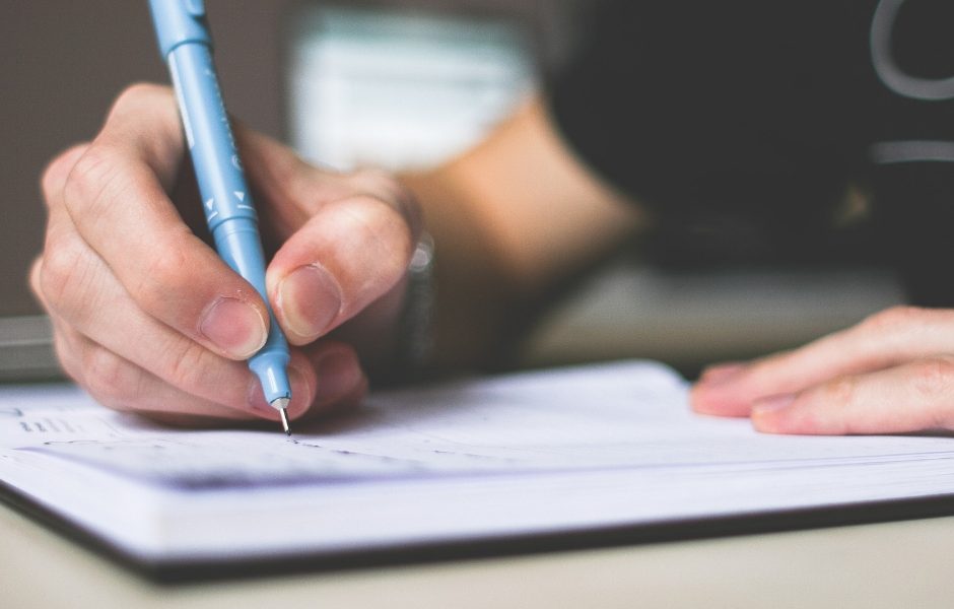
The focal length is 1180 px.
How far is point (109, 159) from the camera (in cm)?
27.6
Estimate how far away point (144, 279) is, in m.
0.26
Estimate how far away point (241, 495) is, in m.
0.20
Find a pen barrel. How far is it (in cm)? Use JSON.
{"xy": [224, 194], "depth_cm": 27.4}
